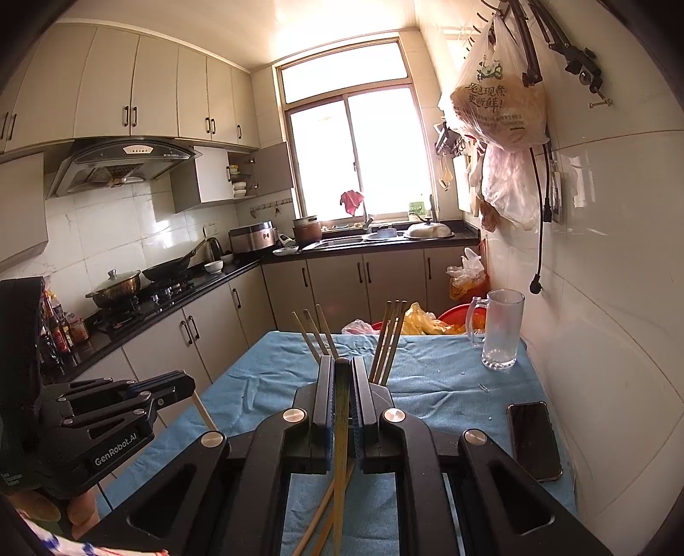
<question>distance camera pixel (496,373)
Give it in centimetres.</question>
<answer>45.3</answer>
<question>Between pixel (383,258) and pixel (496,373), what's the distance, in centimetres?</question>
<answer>116.1</answer>
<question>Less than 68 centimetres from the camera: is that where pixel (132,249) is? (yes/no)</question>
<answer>No</answer>
